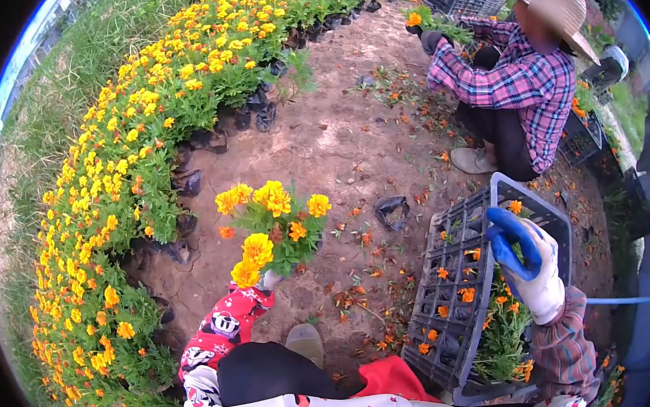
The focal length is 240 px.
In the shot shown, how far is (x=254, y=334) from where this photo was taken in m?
0.51

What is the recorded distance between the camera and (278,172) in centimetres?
67.1

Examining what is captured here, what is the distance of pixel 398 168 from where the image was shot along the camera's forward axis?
70.6cm

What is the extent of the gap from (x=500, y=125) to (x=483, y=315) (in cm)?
57.0

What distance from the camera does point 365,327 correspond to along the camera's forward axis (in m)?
0.53

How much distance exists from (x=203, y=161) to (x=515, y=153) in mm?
1038

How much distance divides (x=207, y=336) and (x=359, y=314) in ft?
1.22

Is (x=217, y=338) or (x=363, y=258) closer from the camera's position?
(x=217, y=338)

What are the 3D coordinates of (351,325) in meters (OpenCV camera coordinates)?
(0.065, 0.304, 0.527)

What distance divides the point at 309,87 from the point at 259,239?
52.0 cm

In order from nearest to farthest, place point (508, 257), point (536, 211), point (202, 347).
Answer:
point (508, 257)
point (202, 347)
point (536, 211)

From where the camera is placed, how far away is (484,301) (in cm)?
29.4

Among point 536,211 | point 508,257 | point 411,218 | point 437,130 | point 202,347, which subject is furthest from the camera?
point 437,130

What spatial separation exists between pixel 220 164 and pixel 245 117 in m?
0.17

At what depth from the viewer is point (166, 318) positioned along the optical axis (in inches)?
18.82

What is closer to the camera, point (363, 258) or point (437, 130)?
point (363, 258)

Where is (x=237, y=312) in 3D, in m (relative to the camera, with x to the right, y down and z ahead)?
(-0.153, 0.185, 0.353)

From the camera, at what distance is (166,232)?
1.534ft

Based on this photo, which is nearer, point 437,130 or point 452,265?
point 452,265

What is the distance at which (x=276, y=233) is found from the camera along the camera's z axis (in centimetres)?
28.1

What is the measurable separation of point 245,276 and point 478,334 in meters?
0.36

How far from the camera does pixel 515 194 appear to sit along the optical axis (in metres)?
0.39

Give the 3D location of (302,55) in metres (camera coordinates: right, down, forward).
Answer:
(-0.060, -0.368, 0.497)
